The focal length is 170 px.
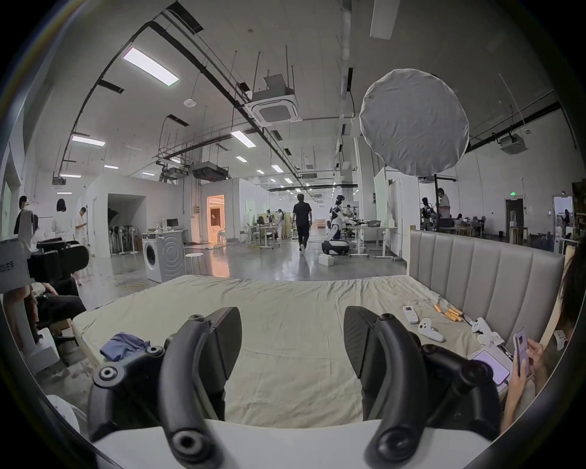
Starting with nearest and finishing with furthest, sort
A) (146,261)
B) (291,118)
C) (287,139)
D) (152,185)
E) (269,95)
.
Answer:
(146,261)
(269,95)
(291,118)
(152,185)
(287,139)

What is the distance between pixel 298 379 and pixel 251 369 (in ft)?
0.488

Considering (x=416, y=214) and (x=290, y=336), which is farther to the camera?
(x=416, y=214)

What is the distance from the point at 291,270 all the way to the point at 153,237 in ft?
8.447

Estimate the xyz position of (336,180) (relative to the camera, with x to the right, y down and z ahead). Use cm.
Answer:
(197.8, -243.9, 747.5)

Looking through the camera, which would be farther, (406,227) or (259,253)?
(259,253)

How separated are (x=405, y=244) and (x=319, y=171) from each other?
5.935 metres

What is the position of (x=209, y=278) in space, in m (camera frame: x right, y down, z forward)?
(-0.720, 0.373, 1.350)

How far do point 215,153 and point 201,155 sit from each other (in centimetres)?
70.7

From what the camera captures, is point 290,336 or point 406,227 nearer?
point 290,336

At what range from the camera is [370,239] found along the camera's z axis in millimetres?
5399

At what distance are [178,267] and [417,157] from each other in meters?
3.550

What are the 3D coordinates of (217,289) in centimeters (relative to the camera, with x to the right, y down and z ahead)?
(-51.9, 37.8, 108.2)

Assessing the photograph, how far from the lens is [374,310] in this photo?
2.413 ft

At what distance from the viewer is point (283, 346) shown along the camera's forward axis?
0.543 m

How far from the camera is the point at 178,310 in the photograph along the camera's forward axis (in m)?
0.734

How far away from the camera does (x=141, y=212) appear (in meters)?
5.391

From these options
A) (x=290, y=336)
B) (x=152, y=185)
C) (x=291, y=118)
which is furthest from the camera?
(x=152, y=185)

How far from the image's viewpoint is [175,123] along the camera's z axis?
4.981 metres

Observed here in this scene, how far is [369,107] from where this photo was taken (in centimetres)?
95.9

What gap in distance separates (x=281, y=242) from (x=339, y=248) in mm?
3217

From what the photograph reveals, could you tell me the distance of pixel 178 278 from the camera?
129.2 cm

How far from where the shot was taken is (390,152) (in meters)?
1.130
